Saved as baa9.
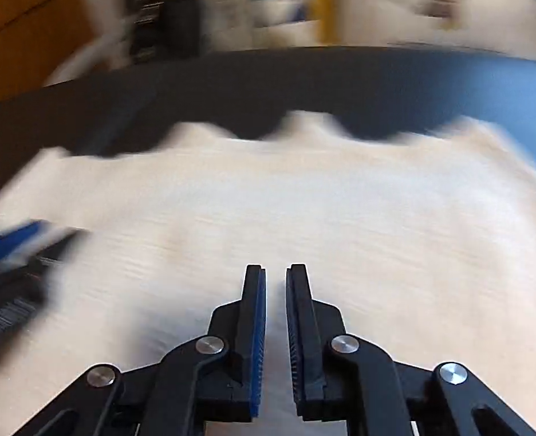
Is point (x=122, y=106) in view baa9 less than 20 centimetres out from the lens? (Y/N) N
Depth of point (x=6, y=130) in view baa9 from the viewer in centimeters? 48.5
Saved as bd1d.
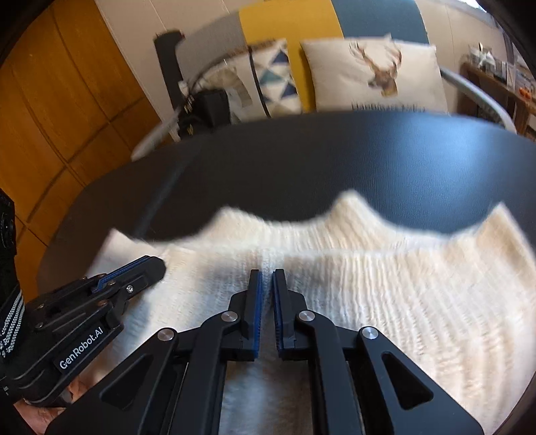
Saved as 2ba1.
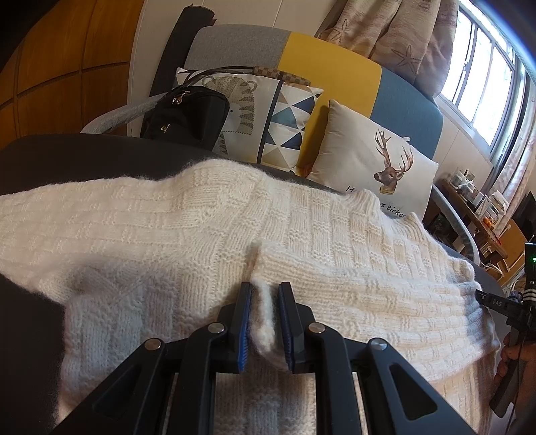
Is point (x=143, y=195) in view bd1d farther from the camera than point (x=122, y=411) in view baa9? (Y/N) Y
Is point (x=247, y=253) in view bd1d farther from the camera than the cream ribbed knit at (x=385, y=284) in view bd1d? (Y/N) Y
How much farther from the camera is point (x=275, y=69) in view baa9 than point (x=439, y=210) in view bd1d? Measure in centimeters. 25.1
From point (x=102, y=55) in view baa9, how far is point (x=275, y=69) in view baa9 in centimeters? 65.1
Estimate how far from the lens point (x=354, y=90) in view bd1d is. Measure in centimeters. 51.2
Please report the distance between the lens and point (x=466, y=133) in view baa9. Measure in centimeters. 24.3
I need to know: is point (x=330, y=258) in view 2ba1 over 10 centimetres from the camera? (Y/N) Y
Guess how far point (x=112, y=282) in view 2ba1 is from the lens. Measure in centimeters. 10.2
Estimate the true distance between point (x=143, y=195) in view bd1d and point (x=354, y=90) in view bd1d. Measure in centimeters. 65.1
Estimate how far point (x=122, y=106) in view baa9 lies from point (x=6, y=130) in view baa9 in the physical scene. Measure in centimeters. 29.4
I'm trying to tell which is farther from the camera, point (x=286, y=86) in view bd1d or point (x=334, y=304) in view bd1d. point (x=286, y=86) in view bd1d
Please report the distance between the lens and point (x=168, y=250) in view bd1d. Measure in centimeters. 16.2
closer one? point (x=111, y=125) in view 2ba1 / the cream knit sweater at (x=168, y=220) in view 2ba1 cream knit sweater at (x=168, y=220) in view 2ba1
